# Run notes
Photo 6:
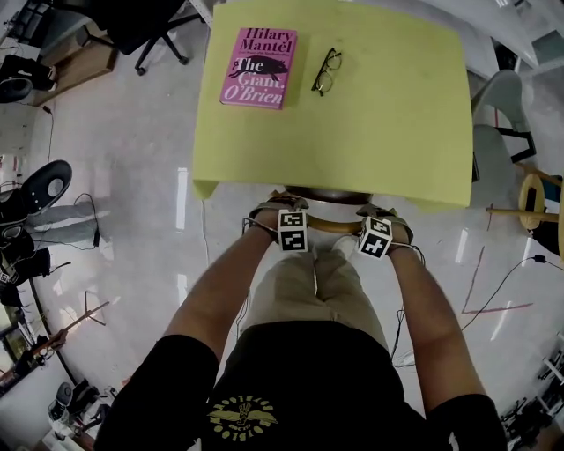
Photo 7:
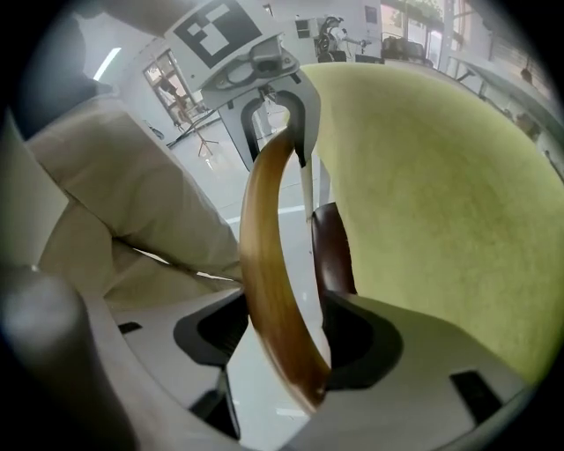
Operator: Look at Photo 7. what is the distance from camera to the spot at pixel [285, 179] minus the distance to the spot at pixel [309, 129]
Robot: 103.1 cm
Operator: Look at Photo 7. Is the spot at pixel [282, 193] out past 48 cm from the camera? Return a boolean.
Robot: true
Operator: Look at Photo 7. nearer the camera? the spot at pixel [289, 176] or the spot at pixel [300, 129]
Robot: the spot at pixel [300, 129]
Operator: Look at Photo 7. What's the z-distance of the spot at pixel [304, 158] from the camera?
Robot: 14.9 cm
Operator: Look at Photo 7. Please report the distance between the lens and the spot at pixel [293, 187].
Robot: 109.4 cm
